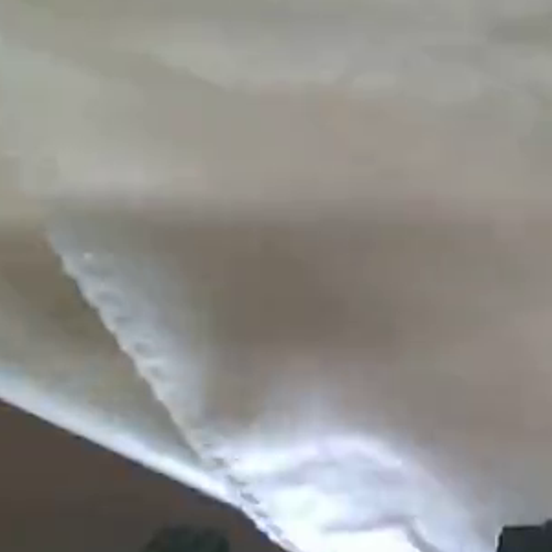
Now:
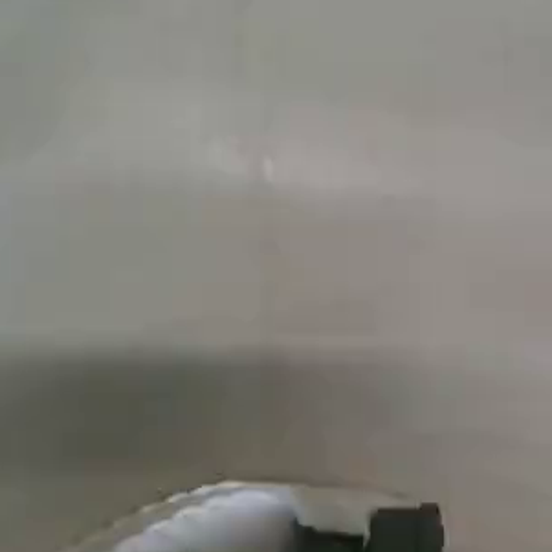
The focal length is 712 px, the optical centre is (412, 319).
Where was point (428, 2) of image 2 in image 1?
out of view
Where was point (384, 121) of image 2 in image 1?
out of view
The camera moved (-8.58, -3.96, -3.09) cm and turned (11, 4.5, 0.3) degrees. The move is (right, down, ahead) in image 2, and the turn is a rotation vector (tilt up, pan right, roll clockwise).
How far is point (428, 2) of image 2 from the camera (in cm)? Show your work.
In image 1: out of view, so can't triangulate
Depth ≈ 18.1 cm
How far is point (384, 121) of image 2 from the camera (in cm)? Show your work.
In image 1: out of view, so can't triangulate
Depth ≈ 18.1 cm
